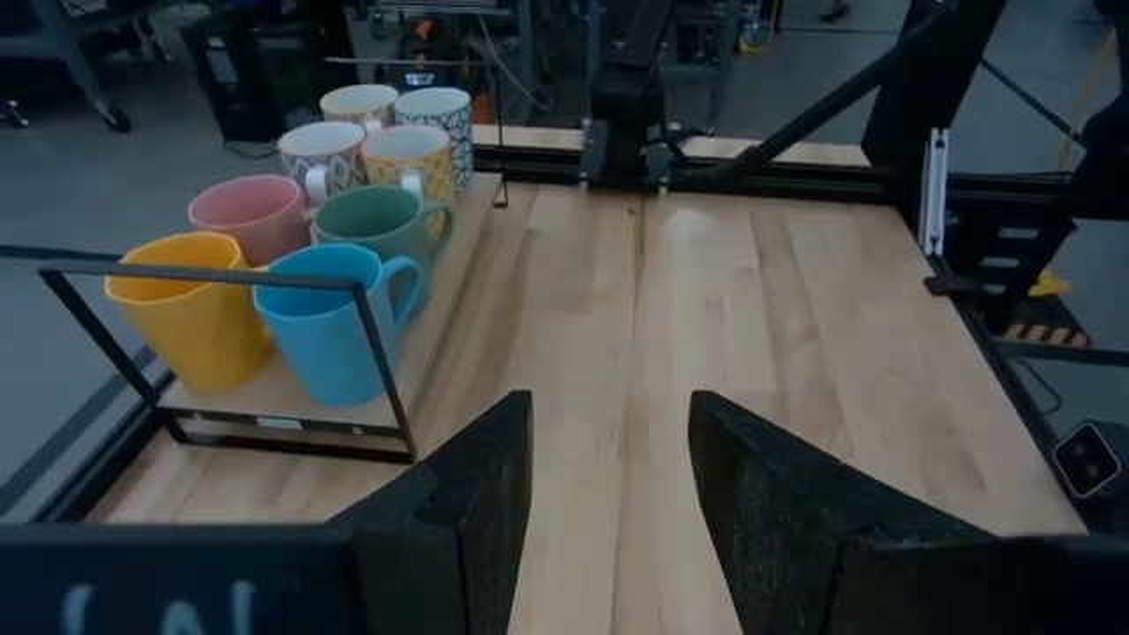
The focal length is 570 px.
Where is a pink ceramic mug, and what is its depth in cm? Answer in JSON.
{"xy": [249, 209], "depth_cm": 49.8}
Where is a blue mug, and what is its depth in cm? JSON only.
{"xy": [330, 350], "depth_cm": 38.9}
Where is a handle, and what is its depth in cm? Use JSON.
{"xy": [397, 265], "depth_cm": 43.3}
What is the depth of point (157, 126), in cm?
332.9
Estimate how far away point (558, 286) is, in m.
0.627
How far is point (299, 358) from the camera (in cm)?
40.0
